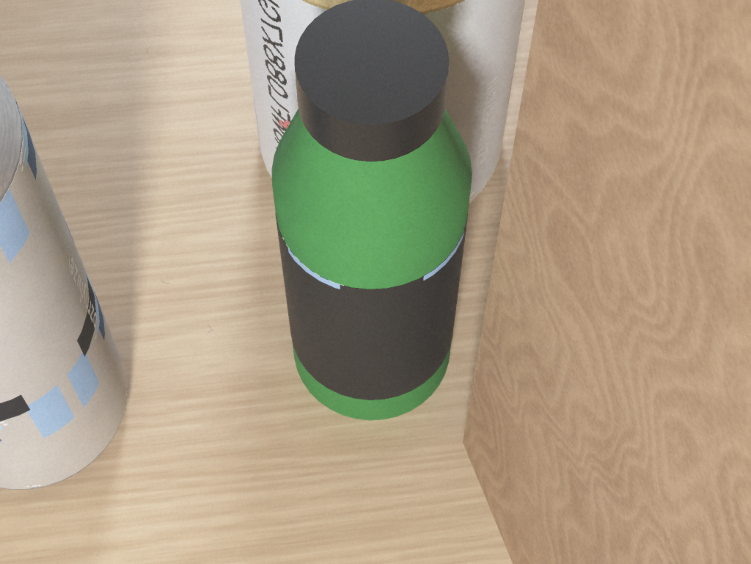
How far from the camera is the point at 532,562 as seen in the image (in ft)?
1.07

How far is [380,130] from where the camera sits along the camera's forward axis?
10.06 inches

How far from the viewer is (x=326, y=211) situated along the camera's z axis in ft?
0.92

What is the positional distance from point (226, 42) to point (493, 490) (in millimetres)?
172

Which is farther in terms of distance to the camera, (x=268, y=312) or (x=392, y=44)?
(x=268, y=312)

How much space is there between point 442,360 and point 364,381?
0.03 meters

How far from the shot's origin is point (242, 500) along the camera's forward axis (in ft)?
1.18

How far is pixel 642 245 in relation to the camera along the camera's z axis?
0.623ft

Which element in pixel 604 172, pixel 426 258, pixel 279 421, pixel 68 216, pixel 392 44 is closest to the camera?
pixel 604 172

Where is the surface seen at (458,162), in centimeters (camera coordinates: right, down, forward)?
(1.8, -2.5, 28.7)

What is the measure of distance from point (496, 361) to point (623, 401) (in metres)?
0.08

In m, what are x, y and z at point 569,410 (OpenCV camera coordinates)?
(0.037, 0.024, 0.253)

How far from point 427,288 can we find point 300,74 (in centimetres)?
6.9

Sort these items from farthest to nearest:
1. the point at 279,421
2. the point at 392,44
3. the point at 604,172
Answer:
the point at 279,421 → the point at 392,44 → the point at 604,172

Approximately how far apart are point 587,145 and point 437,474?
0.592ft

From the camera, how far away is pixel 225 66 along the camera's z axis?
42.5 cm

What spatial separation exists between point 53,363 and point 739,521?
174 millimetres

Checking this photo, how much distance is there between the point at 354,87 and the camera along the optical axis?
258 mm

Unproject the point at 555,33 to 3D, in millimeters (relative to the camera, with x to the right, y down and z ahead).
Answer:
(26, -36, 197)

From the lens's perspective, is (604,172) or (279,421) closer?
(604,172)

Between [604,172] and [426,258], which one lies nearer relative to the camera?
[604,172]

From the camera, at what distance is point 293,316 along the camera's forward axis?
1.111 feet

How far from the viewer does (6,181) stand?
0.831 ft
